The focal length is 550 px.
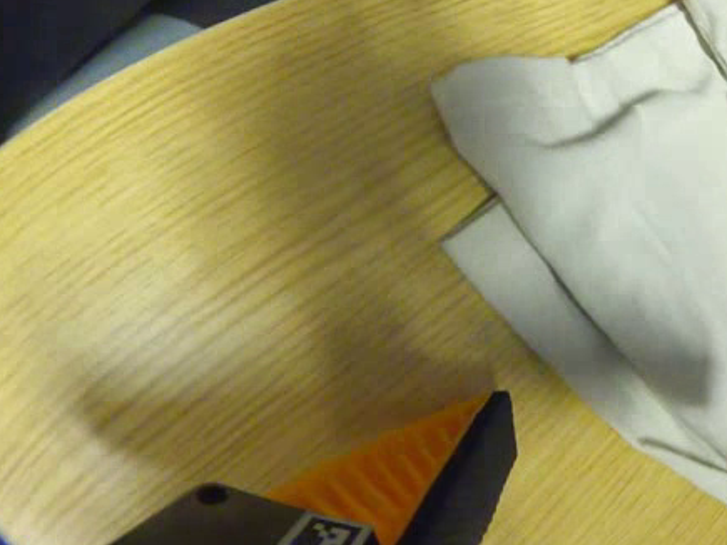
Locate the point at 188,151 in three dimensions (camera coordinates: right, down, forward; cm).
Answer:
(-5.9, -3.8, 16.2)

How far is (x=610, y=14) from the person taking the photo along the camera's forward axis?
0.203m

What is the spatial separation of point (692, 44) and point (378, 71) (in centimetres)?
16.2

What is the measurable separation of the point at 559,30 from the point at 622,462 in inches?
8.25

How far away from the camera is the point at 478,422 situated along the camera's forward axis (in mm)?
136

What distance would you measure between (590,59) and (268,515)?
21.3cm

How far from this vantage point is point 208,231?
0.163 m

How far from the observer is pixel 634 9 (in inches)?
8.16

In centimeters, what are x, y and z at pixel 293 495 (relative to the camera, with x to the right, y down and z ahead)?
(-2.1, 5.2, 10.7)

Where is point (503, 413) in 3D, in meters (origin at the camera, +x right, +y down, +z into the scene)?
(0.036, 0.046, 0.147)

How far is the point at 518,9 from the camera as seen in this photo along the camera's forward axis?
0.626 feet

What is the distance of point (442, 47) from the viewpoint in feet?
0.595

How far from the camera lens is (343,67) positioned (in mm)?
172

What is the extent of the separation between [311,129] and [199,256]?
58 mm

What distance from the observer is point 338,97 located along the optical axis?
172 millimetres

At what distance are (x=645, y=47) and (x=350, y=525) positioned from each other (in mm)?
239

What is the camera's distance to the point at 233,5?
27.61 inches
